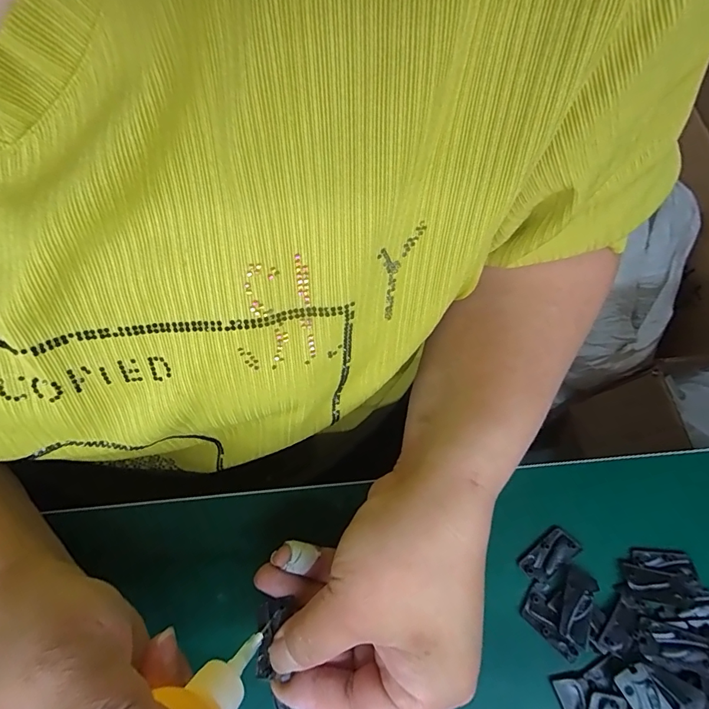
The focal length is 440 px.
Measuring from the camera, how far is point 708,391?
61.7cm

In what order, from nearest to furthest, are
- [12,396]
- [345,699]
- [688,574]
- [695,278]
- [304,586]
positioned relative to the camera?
[12,396] < [345,699] < [304,586] < [688,574] < [695,278]

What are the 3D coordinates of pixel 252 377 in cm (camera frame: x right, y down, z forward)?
(-4.1, 0.9, 17.8)

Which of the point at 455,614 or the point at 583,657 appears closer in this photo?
the point at 455,614

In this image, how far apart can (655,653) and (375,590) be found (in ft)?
0.549

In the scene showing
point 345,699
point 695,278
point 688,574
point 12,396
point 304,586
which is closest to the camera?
point 12,396

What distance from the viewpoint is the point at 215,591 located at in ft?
0.840

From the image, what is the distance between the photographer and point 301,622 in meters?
0.183

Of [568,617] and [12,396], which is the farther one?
[568,617]

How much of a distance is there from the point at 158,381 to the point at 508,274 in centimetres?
18.1

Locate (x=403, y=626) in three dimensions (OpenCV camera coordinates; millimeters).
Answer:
(19, 103, 165)

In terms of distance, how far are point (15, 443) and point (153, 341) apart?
0.075 meters

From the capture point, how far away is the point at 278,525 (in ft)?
0.915

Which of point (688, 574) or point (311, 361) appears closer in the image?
point (311, 361)

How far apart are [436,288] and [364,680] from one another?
6.56 inches

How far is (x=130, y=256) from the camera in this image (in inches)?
5.92

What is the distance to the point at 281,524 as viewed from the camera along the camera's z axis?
0.280 meters

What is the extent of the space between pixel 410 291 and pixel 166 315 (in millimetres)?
96

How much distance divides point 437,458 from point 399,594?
56mm

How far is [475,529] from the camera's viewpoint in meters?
0.177

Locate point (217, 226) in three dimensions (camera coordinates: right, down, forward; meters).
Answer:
(-0.046, -0.043, 0.148)

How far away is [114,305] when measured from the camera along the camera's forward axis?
0.156 meters

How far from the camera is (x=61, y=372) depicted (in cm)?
16.1
